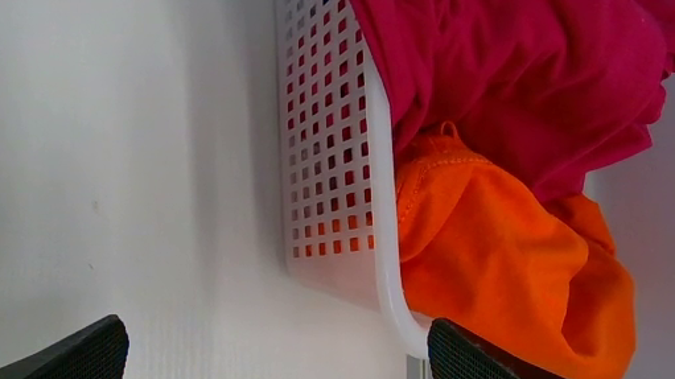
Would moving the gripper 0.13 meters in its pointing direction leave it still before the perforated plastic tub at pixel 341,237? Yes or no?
No.

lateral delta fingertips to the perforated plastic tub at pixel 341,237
0.030 meters to the right.

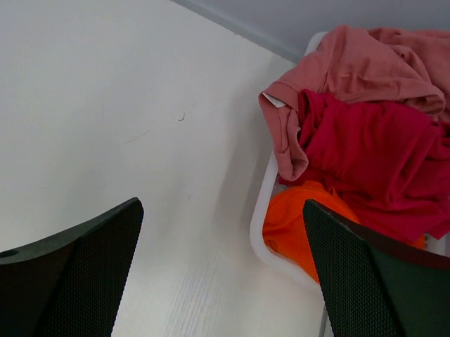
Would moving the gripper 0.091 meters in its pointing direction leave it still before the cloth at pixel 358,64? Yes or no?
Yes.

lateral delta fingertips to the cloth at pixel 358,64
0.161 meters to the right.

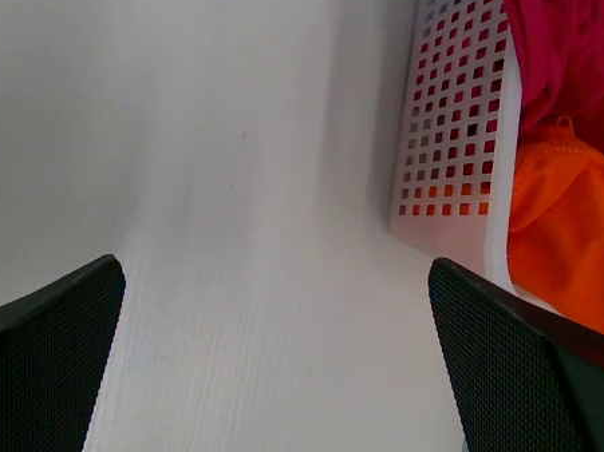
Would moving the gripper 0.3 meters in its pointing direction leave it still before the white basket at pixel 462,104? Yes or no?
No.

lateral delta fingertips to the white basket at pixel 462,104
0.099 meters to the right.

